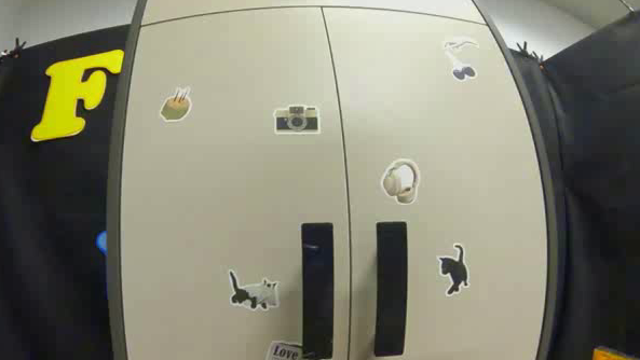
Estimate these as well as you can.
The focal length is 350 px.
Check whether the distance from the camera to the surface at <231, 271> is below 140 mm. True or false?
false
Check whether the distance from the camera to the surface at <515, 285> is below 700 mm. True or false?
true
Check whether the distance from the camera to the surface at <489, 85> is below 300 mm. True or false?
false
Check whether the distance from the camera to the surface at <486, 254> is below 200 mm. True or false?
false
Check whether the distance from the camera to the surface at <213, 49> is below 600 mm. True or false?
true
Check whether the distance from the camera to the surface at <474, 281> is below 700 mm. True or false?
true
